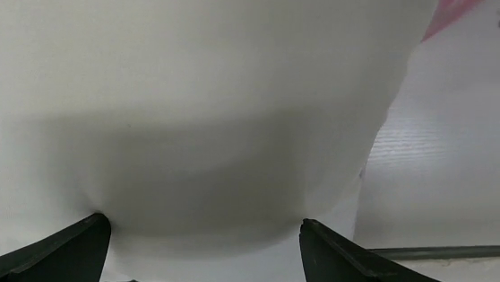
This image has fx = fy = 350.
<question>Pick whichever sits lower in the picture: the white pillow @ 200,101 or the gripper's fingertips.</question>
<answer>The gripper's fingertips</answer>
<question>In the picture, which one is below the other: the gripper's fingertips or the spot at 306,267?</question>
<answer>The spot at 306,267</answer>
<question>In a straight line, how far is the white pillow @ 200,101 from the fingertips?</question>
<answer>Approx. 52 millimeters</answer>
